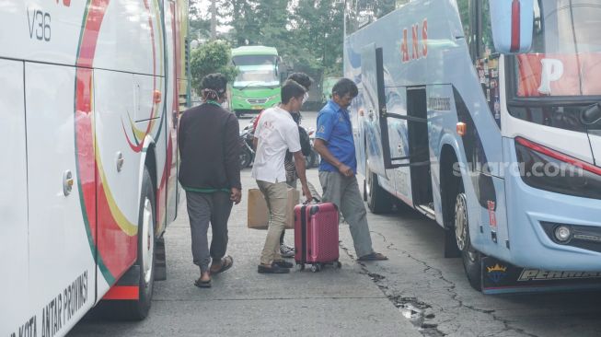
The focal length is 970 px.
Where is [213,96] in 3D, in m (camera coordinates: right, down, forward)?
(-0.73, -0.61, 8.20)

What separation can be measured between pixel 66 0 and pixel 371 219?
861 centimetres

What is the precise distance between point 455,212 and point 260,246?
2.90 metres

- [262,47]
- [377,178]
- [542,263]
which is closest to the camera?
[542,263]

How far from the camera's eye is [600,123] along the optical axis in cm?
594

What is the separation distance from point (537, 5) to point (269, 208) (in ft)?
12.0

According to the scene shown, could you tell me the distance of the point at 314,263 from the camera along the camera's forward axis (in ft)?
28.9

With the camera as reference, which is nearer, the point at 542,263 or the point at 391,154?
the point at 542,263

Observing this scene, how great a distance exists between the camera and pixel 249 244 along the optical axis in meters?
10.6

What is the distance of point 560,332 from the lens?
21.1ft

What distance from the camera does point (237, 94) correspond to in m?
46.8

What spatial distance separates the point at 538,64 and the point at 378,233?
5.54 meters

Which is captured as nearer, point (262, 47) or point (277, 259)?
point (277, 259)

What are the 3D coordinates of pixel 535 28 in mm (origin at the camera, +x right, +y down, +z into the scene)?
(1500, -897, 6176)

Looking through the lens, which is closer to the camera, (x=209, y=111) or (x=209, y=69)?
(x=209, y=111)

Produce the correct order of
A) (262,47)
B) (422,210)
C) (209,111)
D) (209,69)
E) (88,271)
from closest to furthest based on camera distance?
(88,271), (209,111), (422,210), (209,69), (262,47)

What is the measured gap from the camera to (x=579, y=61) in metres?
6.09

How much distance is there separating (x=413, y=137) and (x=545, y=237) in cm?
390

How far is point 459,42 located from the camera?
7.68m

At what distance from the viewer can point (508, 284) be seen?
693 cm

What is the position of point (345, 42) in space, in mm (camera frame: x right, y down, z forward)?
(739, -2059, 15836)

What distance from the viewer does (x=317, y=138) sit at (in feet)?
29.9

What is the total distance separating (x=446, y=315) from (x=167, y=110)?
9.66ft
